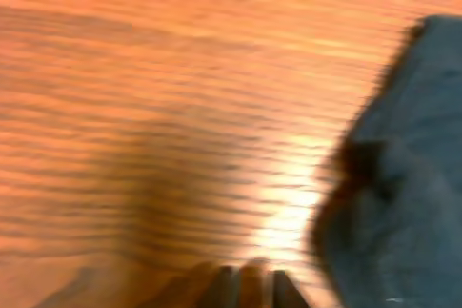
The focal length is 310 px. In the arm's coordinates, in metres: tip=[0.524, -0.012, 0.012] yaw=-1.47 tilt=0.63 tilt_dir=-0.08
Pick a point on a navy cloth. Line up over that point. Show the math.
Navy cloth: at (441, 238)
Where the gripper would land: (247, 273)
Error right in the image ≈ 0.068 m
Error up in the image ≈ 0.012 m
Image right, in the arm's axes = (cos(yaw), sin(yaw)) = (cos(-1.47), sin(-1.47)) = (0.101, -0.995)
Image up, in the arm's axes = (-sin(yaw), cos(yaw)) = (0.995, 0.101)
Move = error right · image right + error up · image up = 0.068 · (0.101, -0.995) + 0.012 · (0.995, 0.101) = (0.019, -0.066) m
New position = tip + move = (0.524, -0.012) + (0.019, -0.066) = (0.543, -0.078) m
Distance to move = √(0.019² + (-0.066)²) = 0.069 m
Lined up already (within 0.02 m)? 0.069 ≥ 0.02, so no
